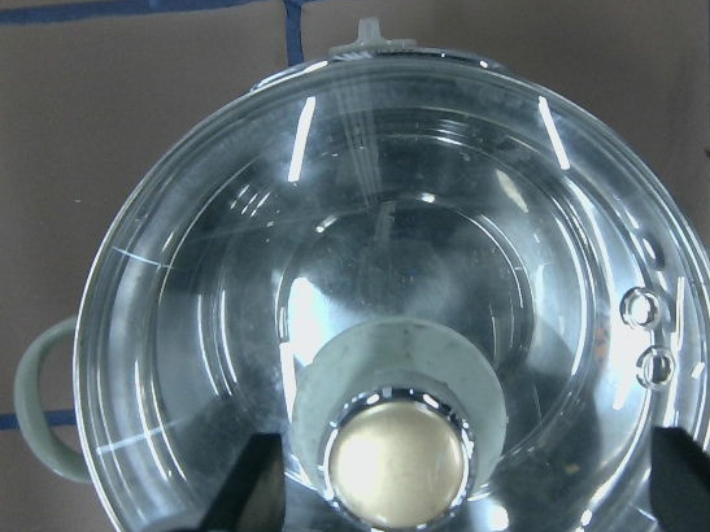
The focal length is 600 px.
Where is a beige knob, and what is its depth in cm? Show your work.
Pixel: (396, 466)
Edge pixels: (350, 513), (445, 418)
Size in pixels = √((445 − 350)² + (513 − 418)²) = 134 px
Actual size ≈ 3.7 cm
Distance from the camera = focal length × actual size ÷ size in pixels = 600 × 3.7 ÷ 134 = 16.6 cm
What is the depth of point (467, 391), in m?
0.183
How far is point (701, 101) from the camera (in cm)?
34.8
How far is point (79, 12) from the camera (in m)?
0.339
